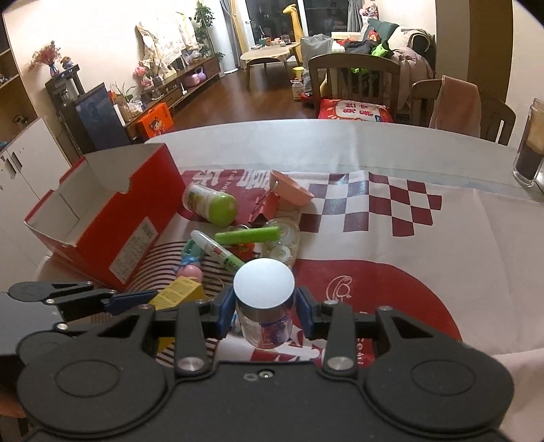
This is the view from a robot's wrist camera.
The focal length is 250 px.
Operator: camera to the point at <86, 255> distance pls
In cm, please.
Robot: around 24.9 cm
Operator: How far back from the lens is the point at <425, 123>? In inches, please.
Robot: around 29.8 in
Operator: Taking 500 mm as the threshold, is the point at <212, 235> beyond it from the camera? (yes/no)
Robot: no
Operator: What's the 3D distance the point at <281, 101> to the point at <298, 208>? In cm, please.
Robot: around 265.6 cm
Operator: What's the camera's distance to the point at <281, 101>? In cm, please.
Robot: around 258.8 cm
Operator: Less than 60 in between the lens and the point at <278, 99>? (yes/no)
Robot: no
